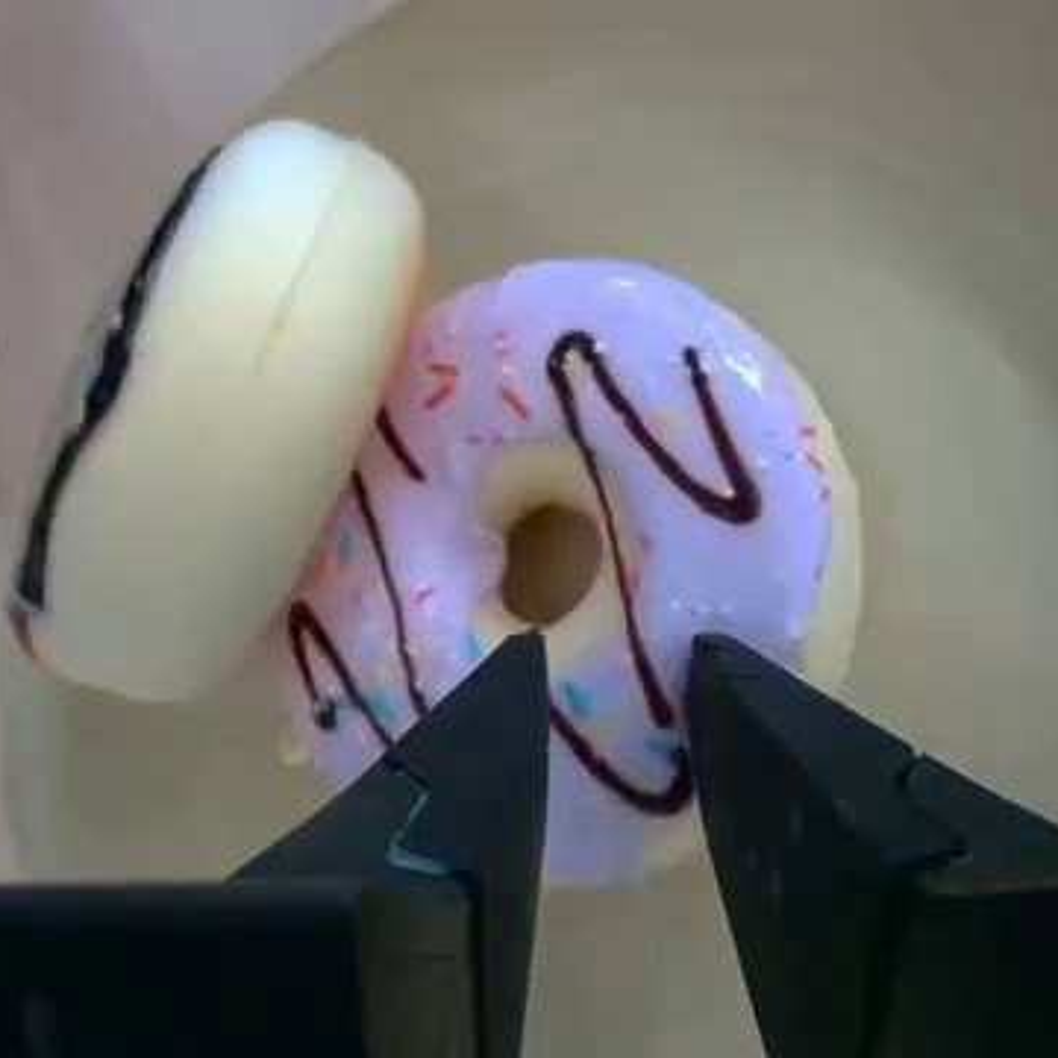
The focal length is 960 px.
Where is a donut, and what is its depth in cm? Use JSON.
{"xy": [245, 351], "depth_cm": 10.6}
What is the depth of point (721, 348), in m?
0.113
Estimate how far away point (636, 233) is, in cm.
16.2
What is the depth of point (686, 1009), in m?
0.131
